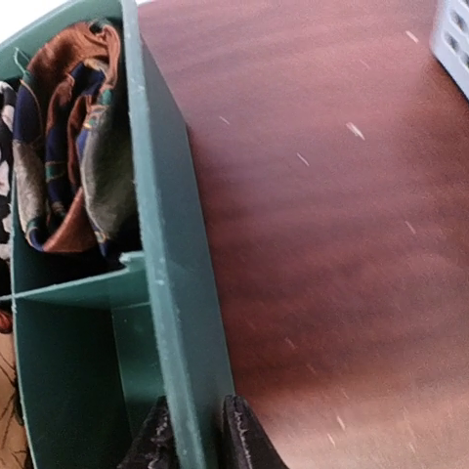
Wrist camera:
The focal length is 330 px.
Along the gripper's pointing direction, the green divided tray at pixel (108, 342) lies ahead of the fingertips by 47 mm.
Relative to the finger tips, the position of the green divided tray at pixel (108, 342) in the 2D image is higher.
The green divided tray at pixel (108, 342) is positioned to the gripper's left.
